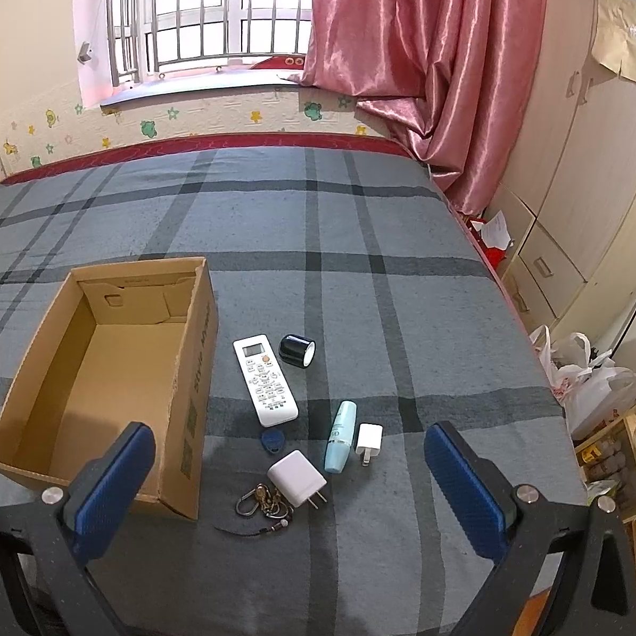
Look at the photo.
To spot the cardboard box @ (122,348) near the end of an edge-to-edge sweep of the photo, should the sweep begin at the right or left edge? Right.
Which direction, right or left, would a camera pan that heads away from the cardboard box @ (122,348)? Right.
